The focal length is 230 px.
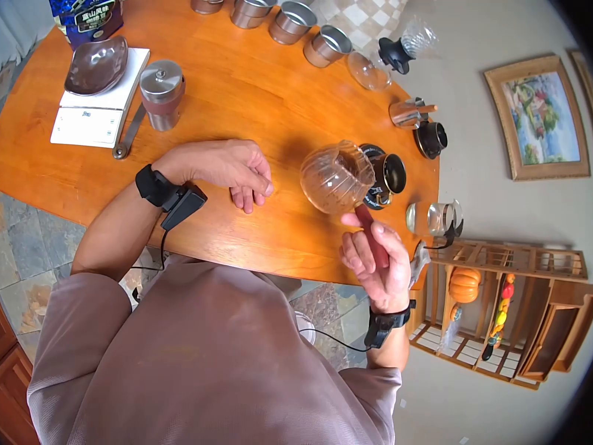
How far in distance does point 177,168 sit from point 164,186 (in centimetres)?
2.9

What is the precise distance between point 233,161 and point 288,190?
0.465 feet

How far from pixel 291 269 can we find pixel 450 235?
1.275ft

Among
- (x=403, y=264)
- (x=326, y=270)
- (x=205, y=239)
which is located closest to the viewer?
(x=403, y=264)

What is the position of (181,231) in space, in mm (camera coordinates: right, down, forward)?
(-170, 14, 310)

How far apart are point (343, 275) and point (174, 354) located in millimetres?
367

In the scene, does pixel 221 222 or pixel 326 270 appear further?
pixel 326 270

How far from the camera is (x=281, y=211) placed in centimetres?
38.9

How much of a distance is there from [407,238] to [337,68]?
1.544 ft

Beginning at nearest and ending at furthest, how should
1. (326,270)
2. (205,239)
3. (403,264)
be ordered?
(403,264) < (205,239) < (326,270)

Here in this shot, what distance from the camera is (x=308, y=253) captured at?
0.41 meters

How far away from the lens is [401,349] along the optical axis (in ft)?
1.08

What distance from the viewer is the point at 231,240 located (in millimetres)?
349

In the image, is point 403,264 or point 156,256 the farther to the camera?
point 156,256

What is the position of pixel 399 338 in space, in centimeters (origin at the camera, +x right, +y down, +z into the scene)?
(18.1, 19.6, 32.6)

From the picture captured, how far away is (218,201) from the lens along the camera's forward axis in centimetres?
33.4

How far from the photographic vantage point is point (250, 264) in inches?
14.43

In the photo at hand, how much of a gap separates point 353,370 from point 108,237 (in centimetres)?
45.0

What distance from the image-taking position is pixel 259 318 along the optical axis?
29.1cm

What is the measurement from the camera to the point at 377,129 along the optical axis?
0.50m

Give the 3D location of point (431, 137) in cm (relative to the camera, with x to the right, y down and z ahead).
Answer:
(41.7, -24.9, 56.7)

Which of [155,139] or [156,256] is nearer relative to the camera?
[155,139]

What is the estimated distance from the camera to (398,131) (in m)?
0.54
